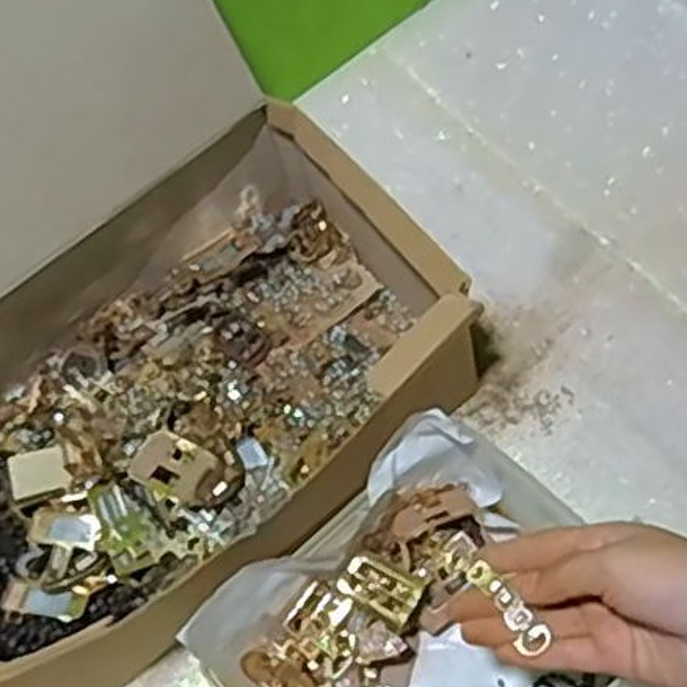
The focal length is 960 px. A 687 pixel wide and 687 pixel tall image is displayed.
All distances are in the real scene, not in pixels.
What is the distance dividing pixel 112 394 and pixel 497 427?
0.236 meters

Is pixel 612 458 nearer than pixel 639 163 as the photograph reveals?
Yes

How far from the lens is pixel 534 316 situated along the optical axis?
0.627m

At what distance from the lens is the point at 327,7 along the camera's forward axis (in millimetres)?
697

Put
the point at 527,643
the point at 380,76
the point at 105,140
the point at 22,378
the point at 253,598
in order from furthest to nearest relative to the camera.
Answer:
the point at 380,76 > the point at 22,378 > the point at 105,140 > the point at 253,598 > the point at 527,643

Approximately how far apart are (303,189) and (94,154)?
151 mm

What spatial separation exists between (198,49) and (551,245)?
0.256 m

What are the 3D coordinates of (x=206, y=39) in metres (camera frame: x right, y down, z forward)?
(-0.075, -0.170, 0.569)

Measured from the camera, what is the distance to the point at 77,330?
0.633 metres

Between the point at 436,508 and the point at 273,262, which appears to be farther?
the point at 273,262

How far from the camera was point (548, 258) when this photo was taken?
64.6 centimetres

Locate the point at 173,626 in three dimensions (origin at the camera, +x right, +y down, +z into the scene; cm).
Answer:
(-8.4, 14.2, 48.2)

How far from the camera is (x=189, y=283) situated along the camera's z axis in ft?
2.107

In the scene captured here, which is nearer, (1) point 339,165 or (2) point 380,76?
(1) point 339,165

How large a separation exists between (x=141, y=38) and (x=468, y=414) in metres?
0.286

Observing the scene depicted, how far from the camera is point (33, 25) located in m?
0.525

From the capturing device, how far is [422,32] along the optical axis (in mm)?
746

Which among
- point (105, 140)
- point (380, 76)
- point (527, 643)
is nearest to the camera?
point (527, 643)

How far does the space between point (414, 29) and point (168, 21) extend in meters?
0.254

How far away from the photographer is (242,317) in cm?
64.3

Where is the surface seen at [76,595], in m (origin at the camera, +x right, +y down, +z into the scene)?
(-0.142, 0.136, 0.526)

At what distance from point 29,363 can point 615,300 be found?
1.261 ft

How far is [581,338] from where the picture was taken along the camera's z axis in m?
0.611
